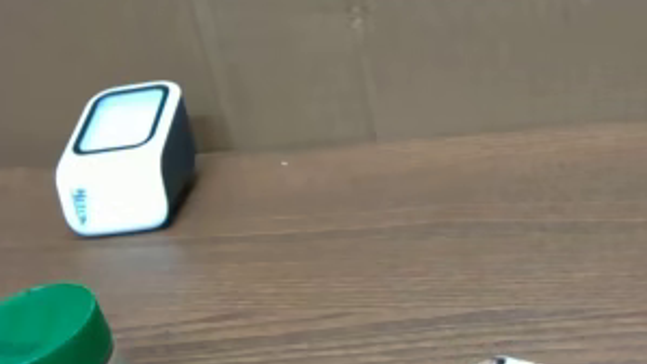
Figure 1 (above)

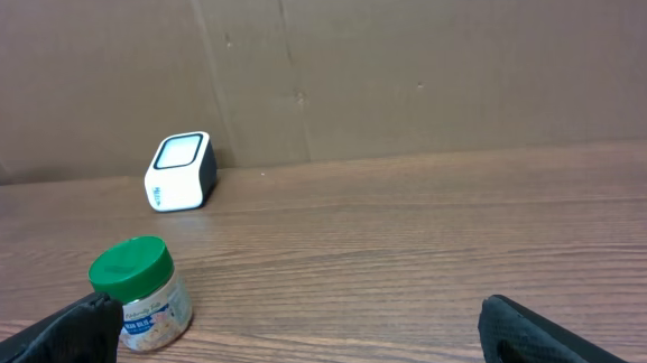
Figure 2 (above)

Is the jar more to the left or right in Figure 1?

Left

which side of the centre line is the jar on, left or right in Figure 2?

Left

